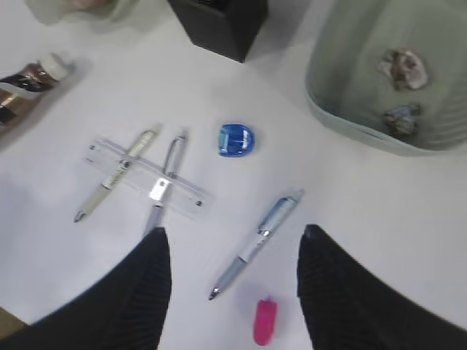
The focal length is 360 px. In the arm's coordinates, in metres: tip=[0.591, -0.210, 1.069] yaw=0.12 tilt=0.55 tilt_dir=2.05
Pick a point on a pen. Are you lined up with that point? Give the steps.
Pen: pixel (286, 204)
Where the gripper would land: (279, 205)
Gap right in the picture: about 0.007 m
Gap up in the picture: about 0.001 m
Picture right, in the arm's axes = (cos(yaw), sin(yaw)) = (cos(0.12), sin(0.12)) = (0.993, 0.120)
Picture up, in the arm's axes = (-sin(yaw), cos(yaw)) = (-0.120, 0.993)
Move = gap right * picture right + gap up * picture up = 0.007 * (0.993, 0.120) + 0.001 * (-0.120, 0.993) = (0.007, 0.002) m
Target = tip + move = (0.591, -0.210) + (0.007, 0.002) = (0.598, -0.208) m
Distance to move = sqrt(0.007^2 + 0.002^2) = 0.007 m
Lined up (within 0.02 m)? 0.007 < 0.02, so yes
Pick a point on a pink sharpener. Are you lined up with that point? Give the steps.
Pink sharpener: pixel (266, 310)
Where the gripper would land: (279, 205)
Gap right in the picture: about -0.013 m
Gap up in the picture: about -0.100 m
Picture right, in the arm's axes = (cos(yaw), sin(yaw)) = (cos(0.12), sin(0.12)) = (0.993, 0.120)
Picture up, in the arm's axes = (-sin(yaw), cos(yaw)) = (-0.120, 0.993)
Move = gap right * picture right + gap up * picture up = -0.013 * (0.993, 0.120) + (-0.100) * (-0.120, 0.993) = (-0.001, -0.101) m
Target = tip + move = (0.591, -0.210) + (-0.001, -0.101) = (0.590, -0.311) m
Distance to move = sqrt((-0.001)^2 + (-0.101)^2) = 0.101 m
Lined up (within 0.02 m)? 0.101 >= 0.02, so no
